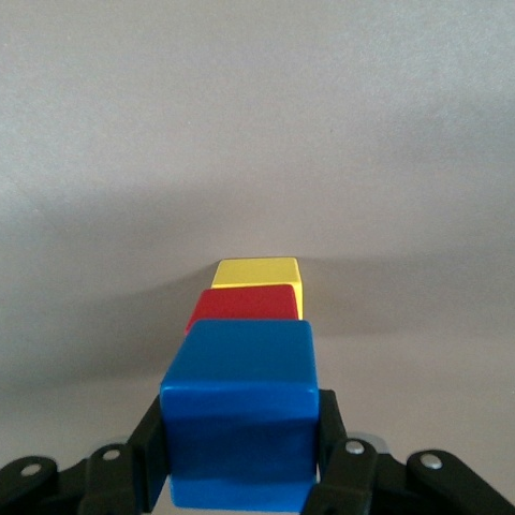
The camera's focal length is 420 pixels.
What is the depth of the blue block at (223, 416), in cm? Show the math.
Actual span ≈ 4.9 cm
Endpoints: (162, 416), (318, 416)
Span in the image = 318 - 162 = 156 px
Distance = focal length × actual span / span in the image = 420 × 4.9 / 156 = 13.2 cm
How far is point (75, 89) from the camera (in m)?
0.24
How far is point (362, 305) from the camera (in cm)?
27.8
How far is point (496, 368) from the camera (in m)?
0.29
